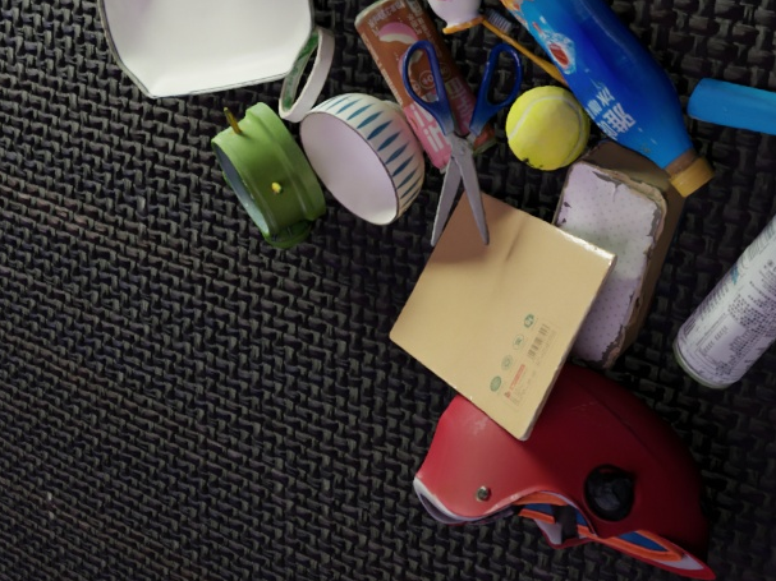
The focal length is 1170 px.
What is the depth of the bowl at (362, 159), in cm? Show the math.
Endpoints: (329, 98), (398, 217)
Actual size ≈ 11.7 cm
Size in pixels = √((398 - 329)² + (217 - 98)²) = 138 px
Depth = focal length × actual size / size in pixels = 1170 × 11.7 / 138 = 99.2 cm
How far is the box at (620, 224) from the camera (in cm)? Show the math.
Endpoints: (643, 157), (574, 357)
Actual size ≈ 16.6 cm
Size in pixels = √((643 - 574)² + (357 - 157)²) = 212 px
Depth = focal length × actual size / size in pixels = 1170 × 16.6 / 212 = 91.6 cm
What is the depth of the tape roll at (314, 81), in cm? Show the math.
Endpoints: (329, 30), (285, 121)
Actual size ≈ 8.7 cm
Size in pixels = √((329 - 285)² + (121 - 30)²) = 101 px
Depth = focal length × actual size / size in pixels = 1170 × 8.7 / 101 = 100.8 cm
